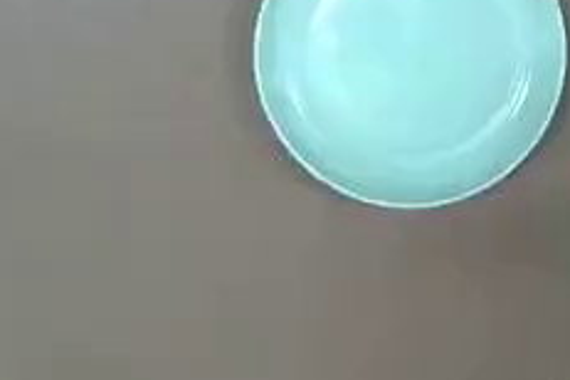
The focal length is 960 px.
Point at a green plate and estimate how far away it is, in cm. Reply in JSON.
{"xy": [413, 50], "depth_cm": 63.2}
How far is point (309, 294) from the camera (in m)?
0.660
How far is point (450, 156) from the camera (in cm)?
63.3
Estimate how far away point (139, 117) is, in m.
0.652
